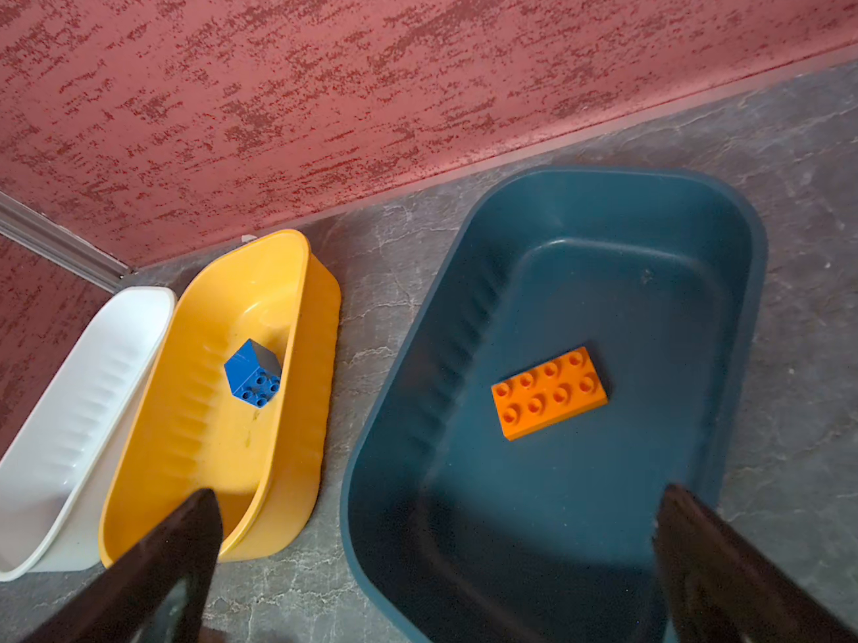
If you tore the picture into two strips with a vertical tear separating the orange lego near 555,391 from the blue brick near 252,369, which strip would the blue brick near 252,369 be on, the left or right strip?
left

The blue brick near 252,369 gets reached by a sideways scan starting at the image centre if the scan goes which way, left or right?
left

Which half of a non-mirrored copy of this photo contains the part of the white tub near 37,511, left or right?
left

